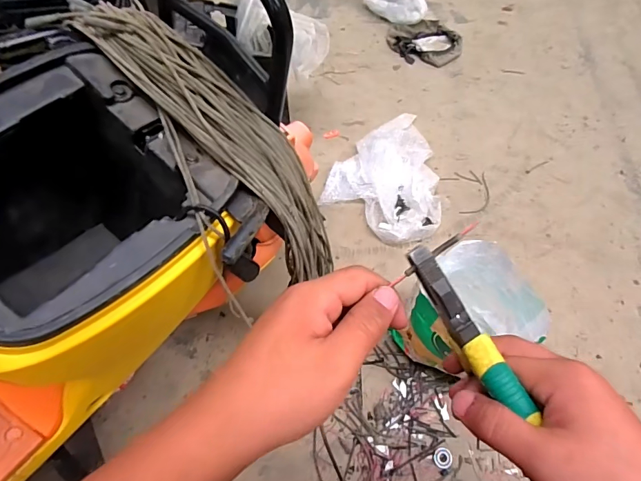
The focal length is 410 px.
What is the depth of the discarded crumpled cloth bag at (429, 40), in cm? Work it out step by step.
Opposite edges: (386, 37), (462, 47)
Real size ~ 31.1 cm
Apparent size = sqrt((462 - 386)**2 + (47 - 37)**2) = 77 px
Distance = focal length * real size / apparent size = 410 * 31.1 / 77 = 165.6 cm
